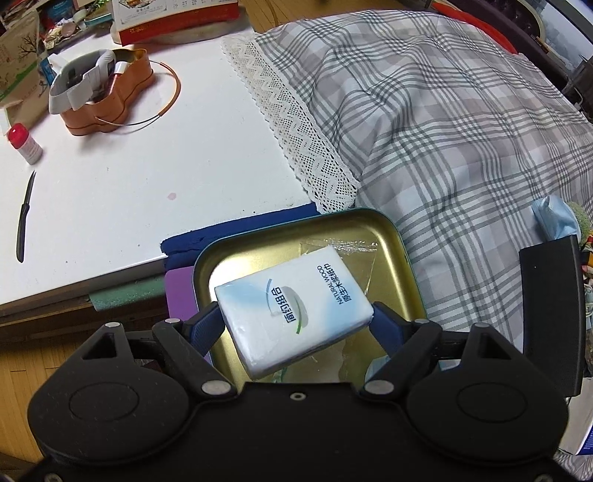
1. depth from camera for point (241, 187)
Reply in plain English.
Measured from the camera, point (241, 187) is 316 mm away.
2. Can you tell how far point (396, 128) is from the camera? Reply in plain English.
Point (396, 128) sits 269 mm from the camera.
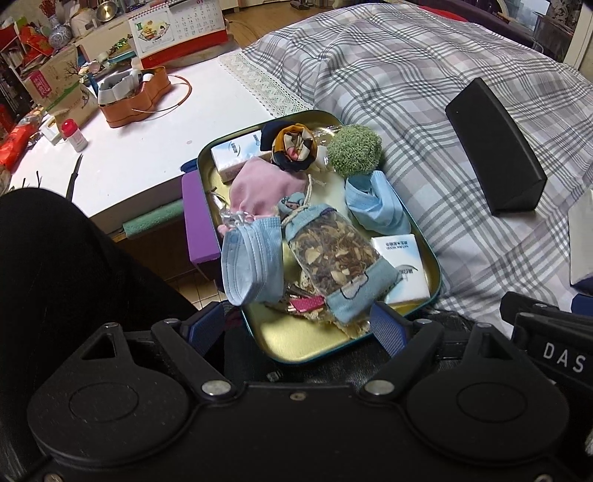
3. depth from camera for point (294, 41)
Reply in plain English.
Measured from the camera, point (294, 41) is 454 mm away.
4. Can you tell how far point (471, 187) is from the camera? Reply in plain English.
Point (471, 187) sits 246 mm from the camera.
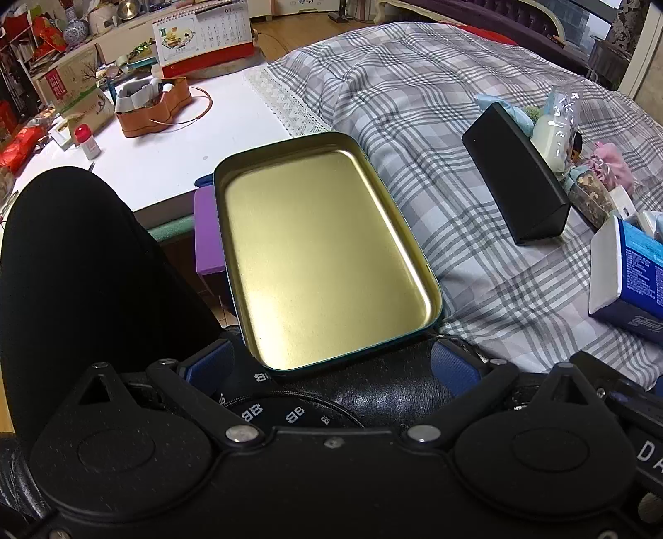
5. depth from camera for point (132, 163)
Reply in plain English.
Measured from the camera, point (132, 163) is 465 mm away.
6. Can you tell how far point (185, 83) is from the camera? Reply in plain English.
Point (185, 83) sits 534 mm from the camera.
